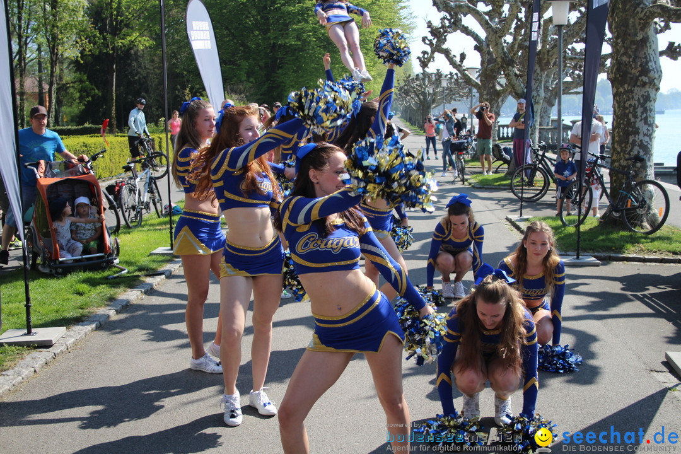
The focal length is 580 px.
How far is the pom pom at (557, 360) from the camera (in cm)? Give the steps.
Opposite edges: (538, 358), (582, 358)
True size ≈ 35.9 cm
Apparent size = 582 − 538 = 44 px
Depth = focal length × true size / apparent size = 580 × 35.9 / 44 = 473.2 cm
